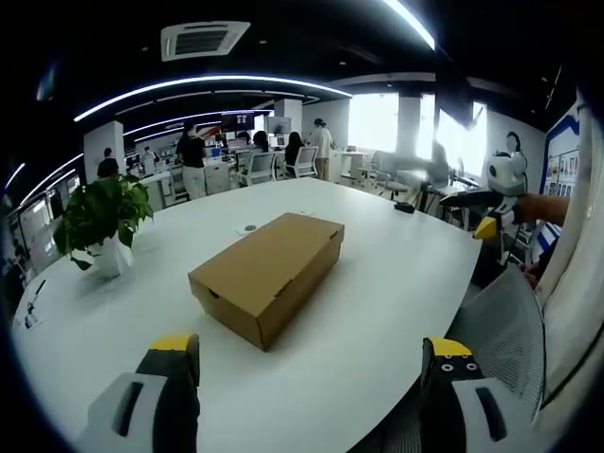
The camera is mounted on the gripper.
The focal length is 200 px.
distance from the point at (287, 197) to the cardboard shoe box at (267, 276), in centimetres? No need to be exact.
roughly 69cm
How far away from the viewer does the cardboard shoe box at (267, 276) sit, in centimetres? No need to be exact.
Its depth is about 28cm.
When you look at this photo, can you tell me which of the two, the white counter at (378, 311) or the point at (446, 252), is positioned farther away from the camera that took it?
The point at (446, 252).
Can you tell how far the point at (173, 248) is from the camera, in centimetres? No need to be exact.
It's about 53cm away.
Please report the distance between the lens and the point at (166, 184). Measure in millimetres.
Estimated at 2604mm.
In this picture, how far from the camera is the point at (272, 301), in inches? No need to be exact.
The depth is 9in.
